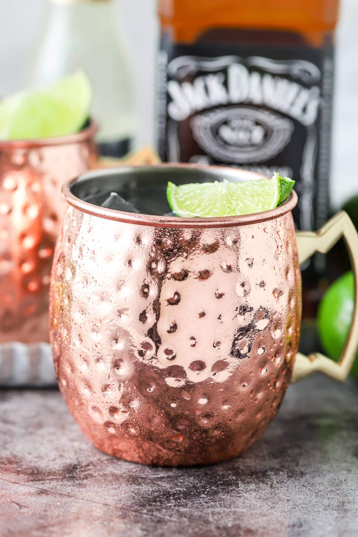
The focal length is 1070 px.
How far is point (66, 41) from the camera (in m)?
0.633
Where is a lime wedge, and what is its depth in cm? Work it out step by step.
Pixel: (227, 196)
Edge pixels: (168, 202), (291, 190)
Size in pixels = √((291 - 168)² + (202 - 190)²) = 124 px
Physical size ≈ 4.4 cm
Depth = focal length · physical size / size in pixels = 1070 · 4.4 / 124 = 38.0 cm
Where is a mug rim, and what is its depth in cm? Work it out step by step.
Pixel: (173, 219)
Edge pixels: (63, 196), (292, 209)
Size in pixels = √((292 - 63)² + (209 - 196)²) = 229 px
Physical size ≈ 7.7 cm
Depth = focal length · physical size / size in pixels = 1070 · 7.7 / 229 = 36.0 cm
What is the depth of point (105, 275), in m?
0.365
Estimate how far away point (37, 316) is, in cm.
45.9
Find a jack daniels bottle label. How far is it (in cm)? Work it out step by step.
Pixel: (251, 112)
Edge pixels: (157, 62), (328, 154)
Size in pixels = √((328 - 157)² + (154 - 62)²) = 194 px
Physical size ≈ 9.8 cm
Depth = focal length · physical size / size in pixels = 1070 · 9.8 / 194 = 54.1 cm
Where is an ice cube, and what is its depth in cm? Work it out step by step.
Pixel: (118, 203)
Edge pixels: (106, 200), (139, 211)
Size in pixels = √((139 - 106)² + (211 - 200)²) = 35 px
Physical size ≈ 1.3 cm
Depth = focal length · physical size / size in pixels = 1070 · 1.3 / 35 = 39.7 cm
